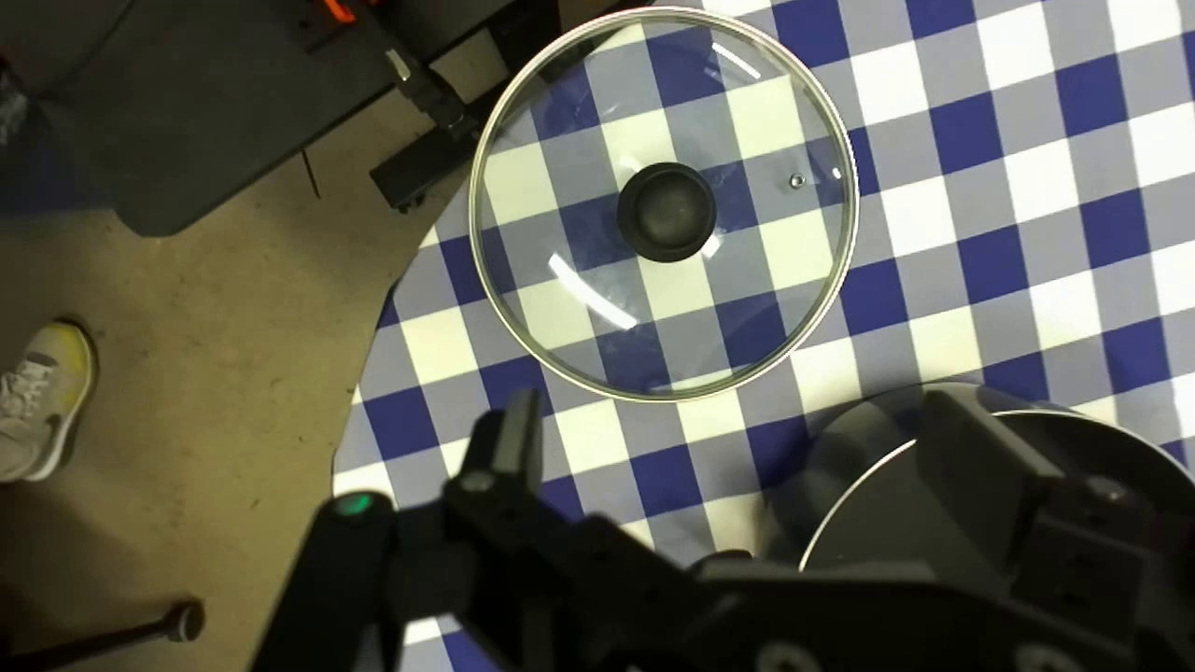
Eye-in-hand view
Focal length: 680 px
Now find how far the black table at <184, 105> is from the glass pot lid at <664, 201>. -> ~317 mm
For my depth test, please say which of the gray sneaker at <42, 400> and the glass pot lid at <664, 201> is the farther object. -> the gray sneaker
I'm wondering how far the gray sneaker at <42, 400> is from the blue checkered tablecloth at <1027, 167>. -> ~1408 mm
